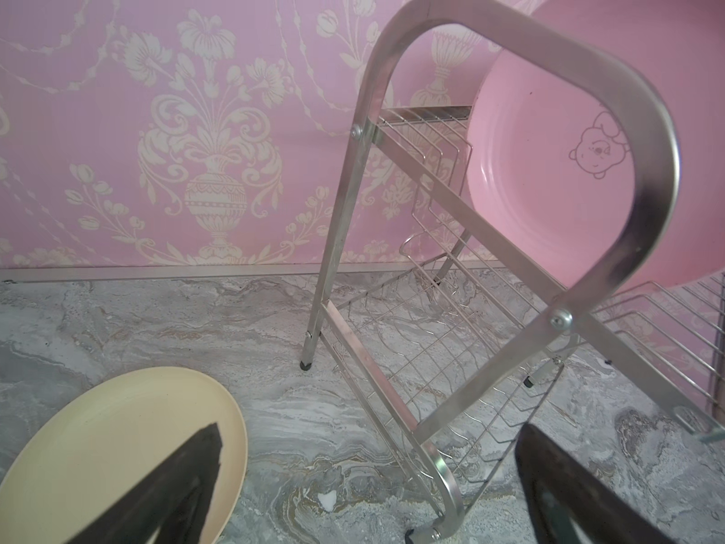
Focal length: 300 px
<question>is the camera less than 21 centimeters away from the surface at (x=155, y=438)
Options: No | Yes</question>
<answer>No</answer>
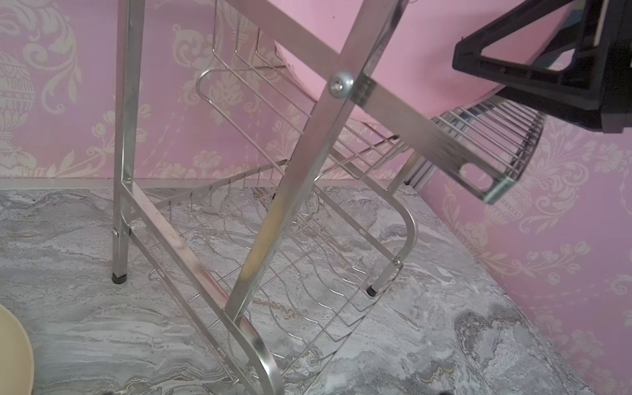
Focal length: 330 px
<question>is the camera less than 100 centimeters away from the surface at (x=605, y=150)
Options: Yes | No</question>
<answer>Yes</answer>
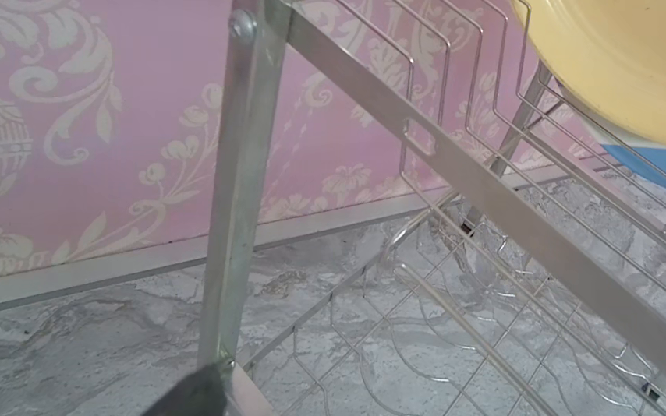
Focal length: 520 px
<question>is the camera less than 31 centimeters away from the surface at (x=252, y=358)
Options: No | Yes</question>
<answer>No</answer>
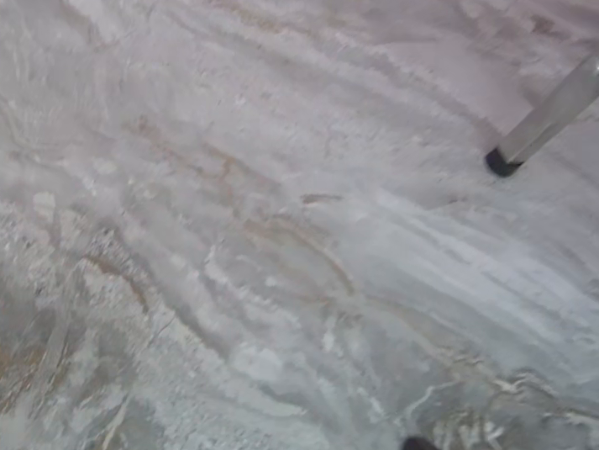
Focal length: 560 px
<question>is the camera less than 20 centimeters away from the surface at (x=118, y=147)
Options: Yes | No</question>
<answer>No</answer>
